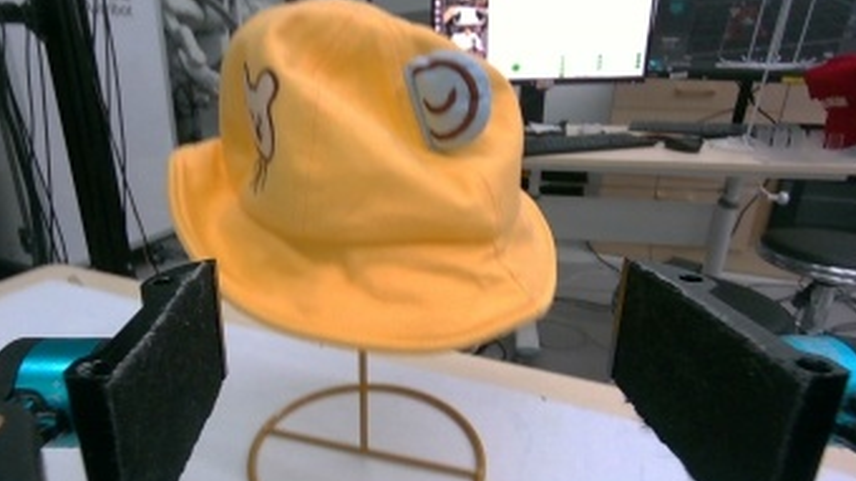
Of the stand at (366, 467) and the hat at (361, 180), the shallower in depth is the hat.
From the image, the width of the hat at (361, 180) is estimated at 17.0 cm.
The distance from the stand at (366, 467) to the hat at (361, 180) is 22.1 cm.
